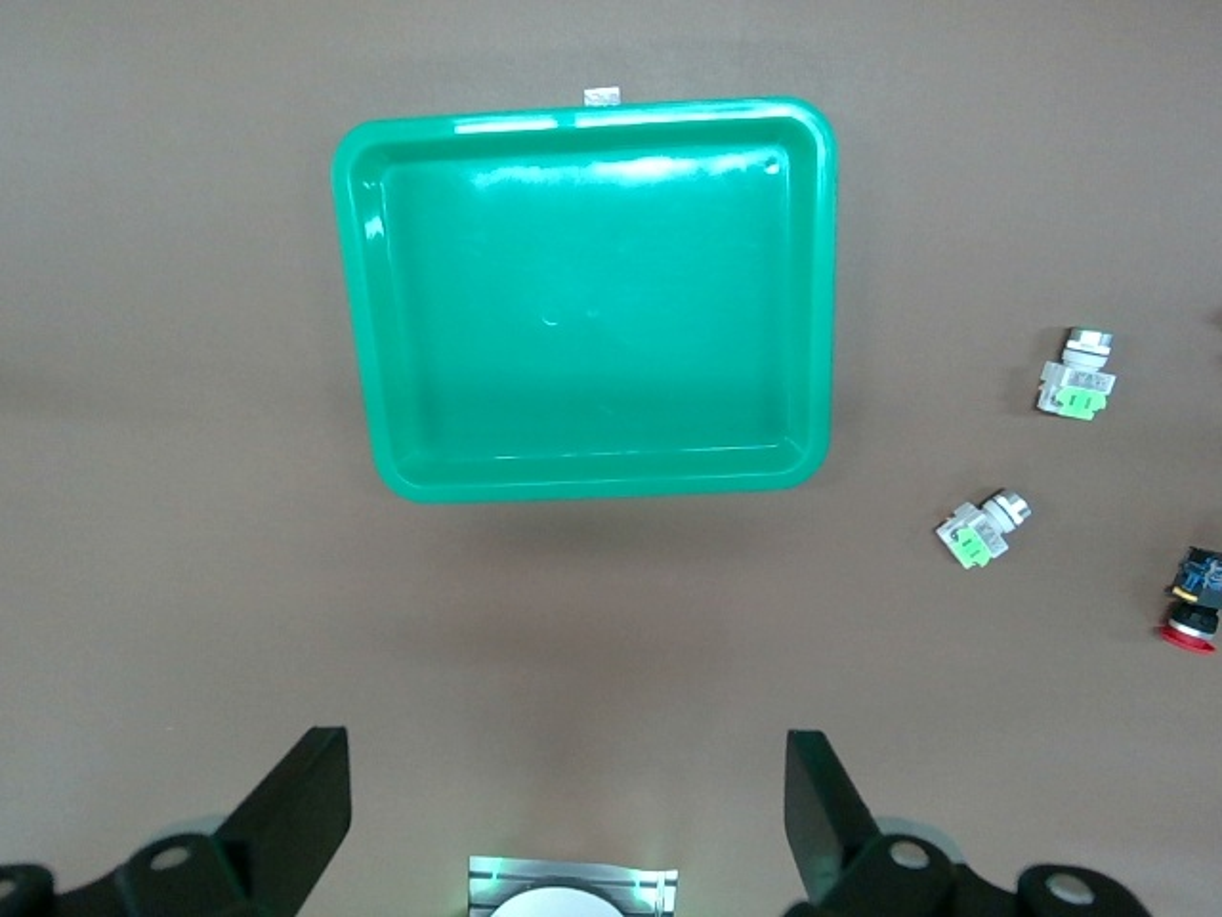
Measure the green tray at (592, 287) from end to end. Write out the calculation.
Actual size: about 33.0 cm
Edges: (353, 315), (832, 290)
Size in the image = sqrt((832 - 353)^2 + (315 - 290)^2) = 480 px
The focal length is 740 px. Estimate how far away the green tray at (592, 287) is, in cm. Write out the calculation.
Depth = focal length * actual size / size in the image = 740 * 33.0 / 480 = 50.9 cm
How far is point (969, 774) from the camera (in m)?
0.65
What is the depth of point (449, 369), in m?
0.55
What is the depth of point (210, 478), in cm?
58.0
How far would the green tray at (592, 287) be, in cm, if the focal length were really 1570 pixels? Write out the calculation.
Depth = focal length * actual size / size in the image = 1570 * 33.0 / 480 = 107.9 cm
